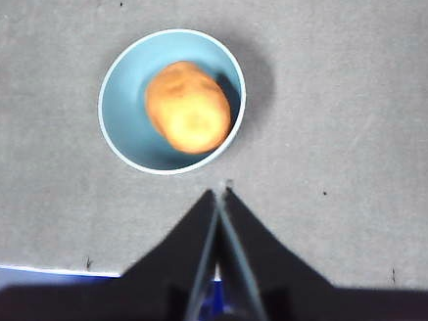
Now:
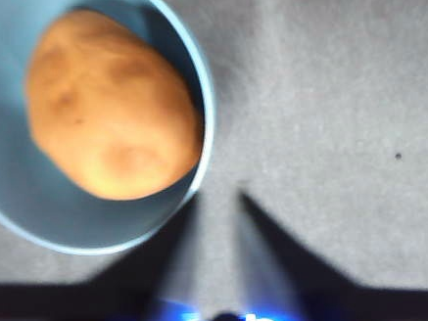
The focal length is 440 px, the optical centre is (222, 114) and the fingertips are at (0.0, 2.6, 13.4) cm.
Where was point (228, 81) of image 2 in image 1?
[245, 128]
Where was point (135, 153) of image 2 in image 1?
[199, 119]
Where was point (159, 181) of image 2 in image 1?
[203, 140]
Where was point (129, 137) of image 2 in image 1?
[201, 111]
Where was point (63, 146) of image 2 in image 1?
[167, 105]
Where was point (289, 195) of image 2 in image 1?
[258, 200]
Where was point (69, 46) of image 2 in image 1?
[183, 70]
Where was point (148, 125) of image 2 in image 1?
[211, 109]
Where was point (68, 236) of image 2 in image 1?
[141, 163]
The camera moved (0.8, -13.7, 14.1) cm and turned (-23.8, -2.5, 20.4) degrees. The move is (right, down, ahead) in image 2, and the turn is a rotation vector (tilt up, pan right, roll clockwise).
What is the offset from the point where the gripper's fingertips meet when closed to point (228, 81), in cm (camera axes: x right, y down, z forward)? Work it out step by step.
In image 1: (245, 128)
Lens distortion: small
With the camera's turn undone = (245, 128) rotated by (23.8, 2.5, -20.4) degrees = (236, -73)
Disparity in y = -73 - 81 = -154 px
Pixels from centre = -73 - 114 = -187 px
Depth = (focal length · move down - pixels from centre · move ahead) / disparity = (440 · (-13.7) - (-187) · 14.1) / (-154) = (-6028 - (-2636.7)) / (-154) = -3391.3 / (-154) = 22.0 cm
Right of the camera = (x - centre x) · depth / focal length = (228 - 222) · 22.0 / 440 = 0.3 cm
Down from the camera = (y - centre y) · depth / focal length = (81 - 114) · 22.0 / 440 = -1.6 cm
Offset = (right, down, depth) - fingertips = (0.3, -1.6, 22.0) - (0.0, 2.6, 13.4) = (0.3, -4.2, 8.6) cm
Between the fingers? no
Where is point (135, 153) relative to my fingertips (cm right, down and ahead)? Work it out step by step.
In image 1: (199, 119)
Lens distortion: small
With the camera's turn undone = (199, 119) rotated by (23.8, 2.5, -20.4) degrees = (186, -65)
Disparity in y = -65 - 153 = -218 px
Pixels from centre = -65 - 114 = -179 px
Depth = (focal length · move down - pixels from centre · move ahead) / disparity = (440 · (-13.7) - (-179) · 14.1) / (-218) = (-6028 - (-2523.9)) / (-218) = -3504.1 / (-218) = 16.1 cm
Right of the camera = (x - centre x) · depth / focal length = (135 - 222) · 16.1 / 440 = -3.2 cm
Down from the camera = (y - centre y) · depth / focal length = (153 - 114) · 16.1 / 440 = 1.4 cm
Offset = (right, down, depth) - fingertips = (-3.2, 1.4, 16.1) - (0.0, 2.6, 13.4) = (-3.2, -1.2, 2.7) cm
Between the fingers? no
